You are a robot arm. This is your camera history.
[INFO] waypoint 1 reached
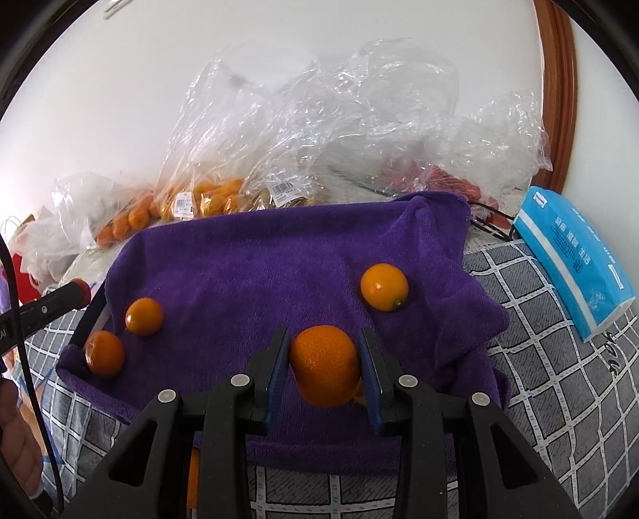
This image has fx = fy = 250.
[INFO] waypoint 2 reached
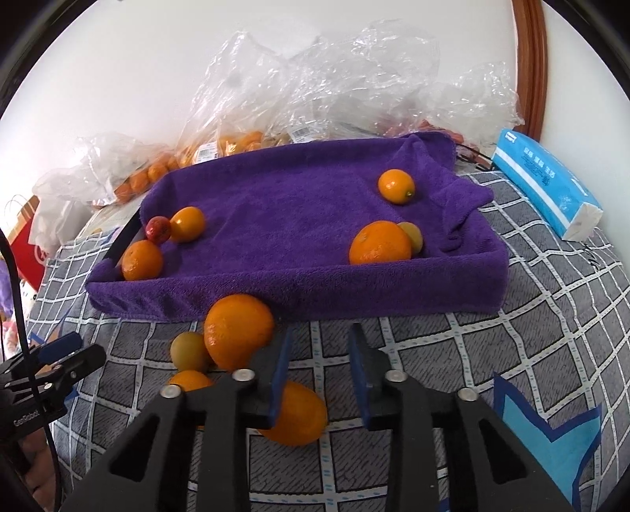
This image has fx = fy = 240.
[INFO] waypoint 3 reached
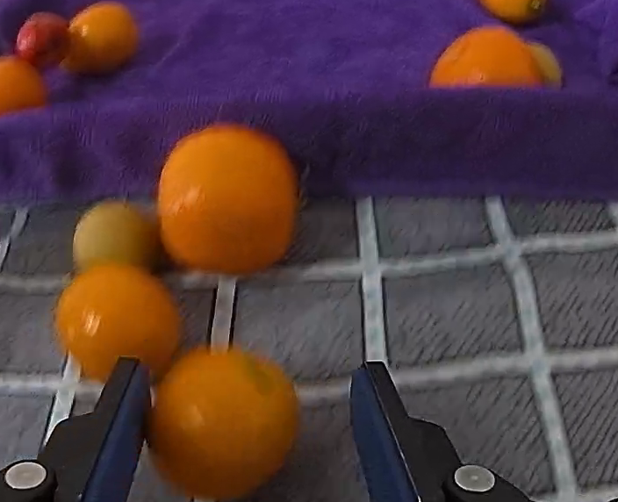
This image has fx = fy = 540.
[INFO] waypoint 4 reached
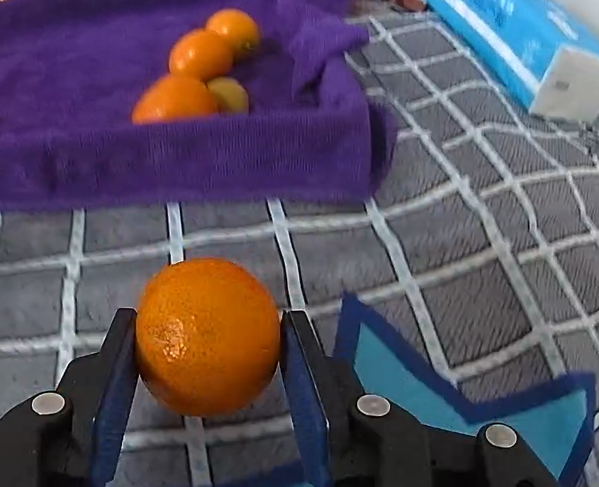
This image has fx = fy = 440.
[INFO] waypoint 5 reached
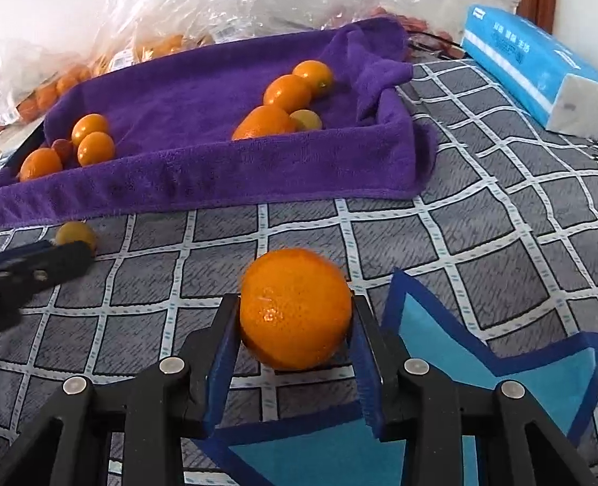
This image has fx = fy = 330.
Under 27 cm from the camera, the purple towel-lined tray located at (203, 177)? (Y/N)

Y

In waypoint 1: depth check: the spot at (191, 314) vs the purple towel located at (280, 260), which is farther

purple towel located at (280, 260)

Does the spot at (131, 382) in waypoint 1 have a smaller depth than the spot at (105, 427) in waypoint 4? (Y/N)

N

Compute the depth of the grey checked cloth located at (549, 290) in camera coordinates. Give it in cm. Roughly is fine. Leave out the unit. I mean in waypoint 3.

14

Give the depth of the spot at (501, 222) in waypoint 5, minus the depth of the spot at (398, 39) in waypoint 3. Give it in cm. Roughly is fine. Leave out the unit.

-9

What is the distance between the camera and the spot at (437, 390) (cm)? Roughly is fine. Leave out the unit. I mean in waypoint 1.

12

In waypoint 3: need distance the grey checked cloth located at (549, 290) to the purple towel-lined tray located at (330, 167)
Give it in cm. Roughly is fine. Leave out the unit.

8

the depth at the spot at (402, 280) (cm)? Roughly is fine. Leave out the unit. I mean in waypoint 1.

16

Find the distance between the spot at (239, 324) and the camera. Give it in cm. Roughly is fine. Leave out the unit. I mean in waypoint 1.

18

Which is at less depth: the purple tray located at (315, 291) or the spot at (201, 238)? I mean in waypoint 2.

purple tray located at (315, 291)

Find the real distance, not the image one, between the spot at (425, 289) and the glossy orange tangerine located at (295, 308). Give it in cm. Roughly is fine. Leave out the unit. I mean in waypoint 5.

6

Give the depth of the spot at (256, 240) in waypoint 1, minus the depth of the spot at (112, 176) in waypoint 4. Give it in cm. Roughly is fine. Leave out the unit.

8

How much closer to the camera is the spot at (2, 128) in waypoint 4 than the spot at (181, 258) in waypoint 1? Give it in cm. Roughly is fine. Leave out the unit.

4

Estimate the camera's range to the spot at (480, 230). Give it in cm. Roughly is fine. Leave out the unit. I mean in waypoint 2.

14

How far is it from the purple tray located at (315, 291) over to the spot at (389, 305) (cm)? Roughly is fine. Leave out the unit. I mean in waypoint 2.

4

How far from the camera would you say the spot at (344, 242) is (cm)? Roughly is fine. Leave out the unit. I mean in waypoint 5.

16

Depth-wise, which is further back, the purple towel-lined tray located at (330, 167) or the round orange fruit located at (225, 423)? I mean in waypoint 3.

purple towel-lined tray

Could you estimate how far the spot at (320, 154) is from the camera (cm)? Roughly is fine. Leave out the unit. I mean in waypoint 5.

16

